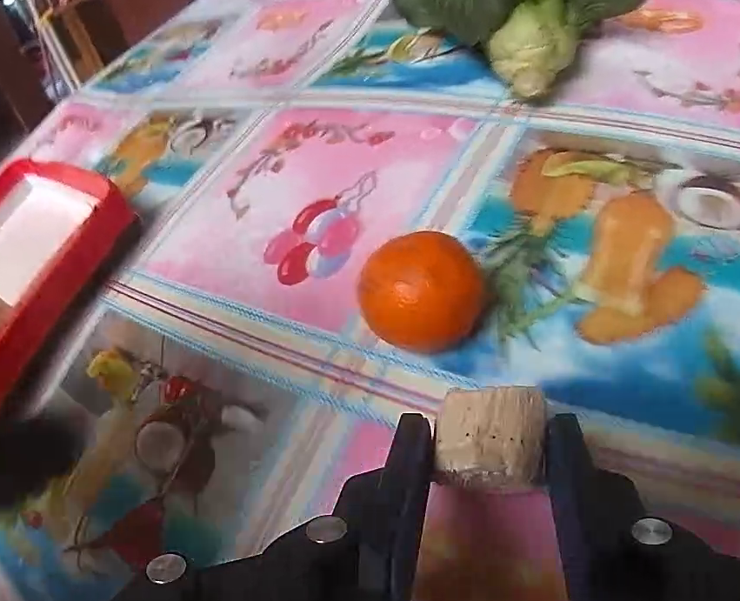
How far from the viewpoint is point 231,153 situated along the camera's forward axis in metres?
0.277

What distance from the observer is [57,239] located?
283 mm

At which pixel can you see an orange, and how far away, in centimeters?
(422, 290), 14.2 centimeters

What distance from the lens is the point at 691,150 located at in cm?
18.2

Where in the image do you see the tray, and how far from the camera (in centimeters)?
(85, 239), 22.4 centimeters

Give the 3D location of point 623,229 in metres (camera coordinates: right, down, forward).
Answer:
(0.087, -0.025, 0.169)

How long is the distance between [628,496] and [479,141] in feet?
0.572

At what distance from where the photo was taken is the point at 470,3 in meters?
0.225

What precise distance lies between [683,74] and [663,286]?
142mm

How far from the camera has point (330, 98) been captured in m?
0.283

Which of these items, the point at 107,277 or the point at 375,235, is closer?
the point at 375,235

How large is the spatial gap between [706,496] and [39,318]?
259 millimetres

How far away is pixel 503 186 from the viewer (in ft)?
0.652

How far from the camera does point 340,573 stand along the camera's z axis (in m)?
0.071

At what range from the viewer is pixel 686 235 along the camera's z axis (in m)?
0.159

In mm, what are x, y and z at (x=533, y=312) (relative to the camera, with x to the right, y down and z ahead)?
(50, 4, 159)

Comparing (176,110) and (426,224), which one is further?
(176,110)

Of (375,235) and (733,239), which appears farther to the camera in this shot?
(375,235)

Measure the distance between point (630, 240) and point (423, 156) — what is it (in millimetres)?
97
